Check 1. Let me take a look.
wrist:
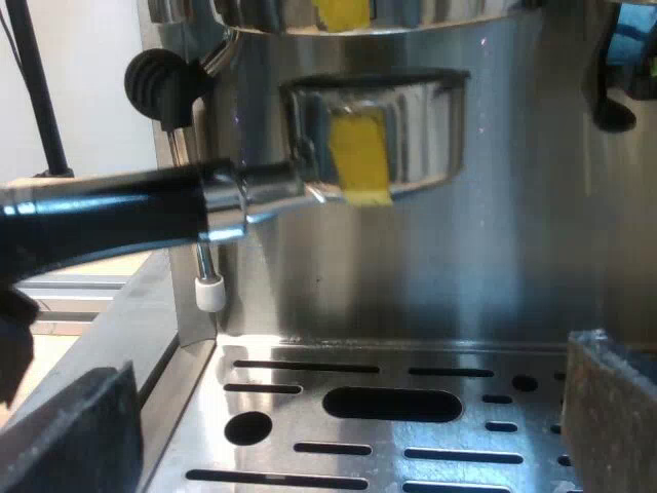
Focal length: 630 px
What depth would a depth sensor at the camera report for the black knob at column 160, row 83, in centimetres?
23.8 cm

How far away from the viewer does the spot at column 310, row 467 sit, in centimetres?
23.1 cm

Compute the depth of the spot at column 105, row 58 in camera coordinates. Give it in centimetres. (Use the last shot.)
97.0 cm

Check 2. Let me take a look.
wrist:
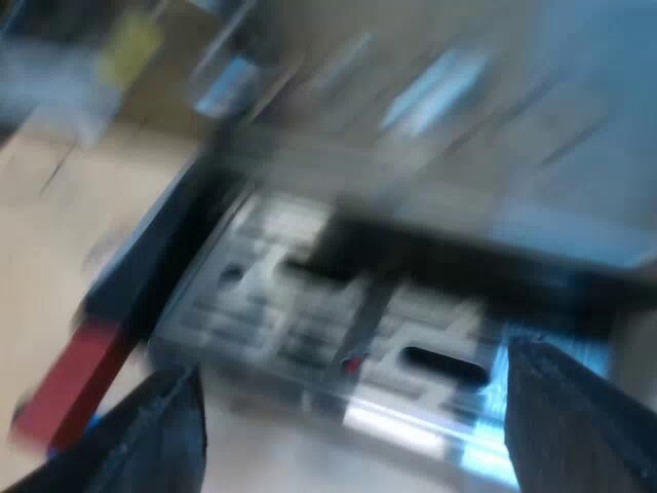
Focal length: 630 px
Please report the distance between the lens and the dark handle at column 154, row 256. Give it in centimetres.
29.2 cm

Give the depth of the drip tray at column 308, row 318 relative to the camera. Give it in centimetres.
41.7 cm

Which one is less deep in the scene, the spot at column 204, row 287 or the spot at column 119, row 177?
the spot at column 204, row 287

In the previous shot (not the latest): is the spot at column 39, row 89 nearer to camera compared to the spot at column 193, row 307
no

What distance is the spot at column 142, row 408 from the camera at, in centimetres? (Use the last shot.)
8.9 cm

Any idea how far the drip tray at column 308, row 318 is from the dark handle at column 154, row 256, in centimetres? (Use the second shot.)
14.7 cm

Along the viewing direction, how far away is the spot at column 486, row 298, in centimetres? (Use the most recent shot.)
39.7 cm

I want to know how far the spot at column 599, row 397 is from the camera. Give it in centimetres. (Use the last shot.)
8.7 cm

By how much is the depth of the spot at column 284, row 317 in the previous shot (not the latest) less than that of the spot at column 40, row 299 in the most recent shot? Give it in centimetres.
26.4 cm

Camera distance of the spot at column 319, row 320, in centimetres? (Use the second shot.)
41.5 cm

